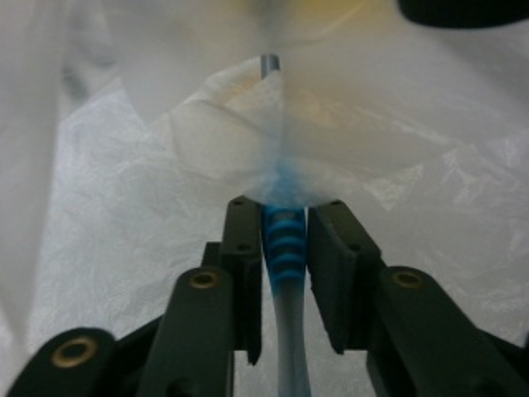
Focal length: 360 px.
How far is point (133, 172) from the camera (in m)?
0.193
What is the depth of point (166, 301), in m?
0.162
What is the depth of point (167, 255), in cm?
17.3
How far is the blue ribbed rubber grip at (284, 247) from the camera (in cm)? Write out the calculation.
True size ≈ 1.8 cm
Endpoints: (284, 209), (284, 278)
Apparent size = 278 − 209 = 69 px
Distance = focal length × true size ÷ apparent size = 360 × 1.8 ÷ 69 = 9.4 cm
